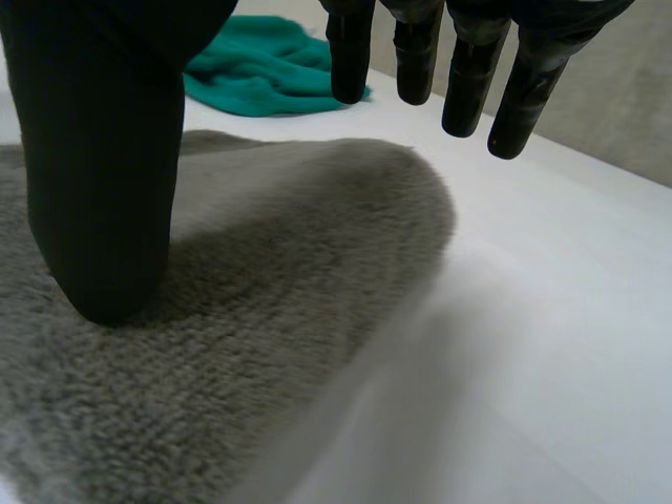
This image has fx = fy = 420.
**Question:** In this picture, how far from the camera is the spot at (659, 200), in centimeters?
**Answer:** Close to 48.3 cm.

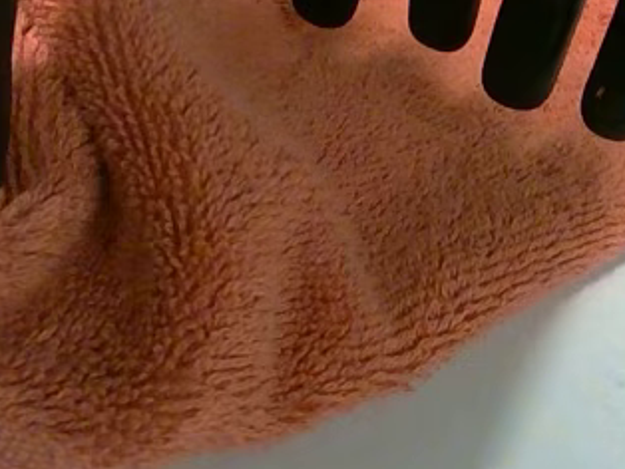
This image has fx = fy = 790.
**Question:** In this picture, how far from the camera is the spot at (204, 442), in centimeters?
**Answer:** Close to 10.8 cm.

